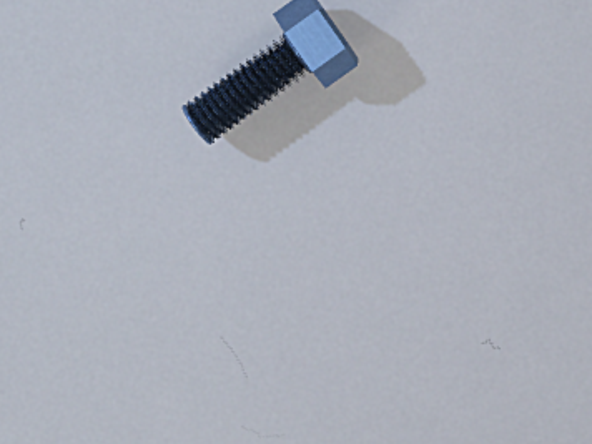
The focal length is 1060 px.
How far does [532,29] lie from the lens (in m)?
0.26

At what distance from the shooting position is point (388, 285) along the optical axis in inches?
10.60

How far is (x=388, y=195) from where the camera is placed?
265 mm

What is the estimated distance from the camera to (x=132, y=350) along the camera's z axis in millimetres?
274

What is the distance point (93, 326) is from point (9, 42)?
0.243 ft

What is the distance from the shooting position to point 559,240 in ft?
0.87

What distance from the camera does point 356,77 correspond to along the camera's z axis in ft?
0.85

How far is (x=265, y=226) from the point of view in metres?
0.27

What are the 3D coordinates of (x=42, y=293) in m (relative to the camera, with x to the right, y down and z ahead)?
(-0.064, 0.018, 0.272)

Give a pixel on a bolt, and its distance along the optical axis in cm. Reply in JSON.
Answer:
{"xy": [276, 69], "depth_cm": 24.6}

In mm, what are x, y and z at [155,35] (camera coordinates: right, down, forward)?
(-34, -46, 259)

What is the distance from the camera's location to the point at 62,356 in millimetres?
275
